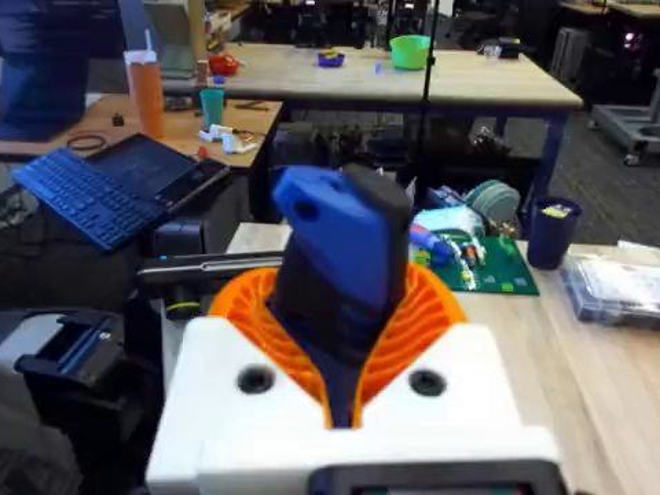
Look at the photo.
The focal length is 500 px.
Question: Which one is farther, camera-wise: point (52, 135) or point (182, 50)?
Answer: point (182, 50)

Question: Which one is farther, camera-wise: point (260, 85) or point (113, 124)?
Answer: point (260, 85)

Question: Which one is farther, camera-wise: point (479, 248) or point (455, 162)?
Answer: point (455, 162)

Question: Distance of point (124, 25) from the lens?
Answer: about 161cm

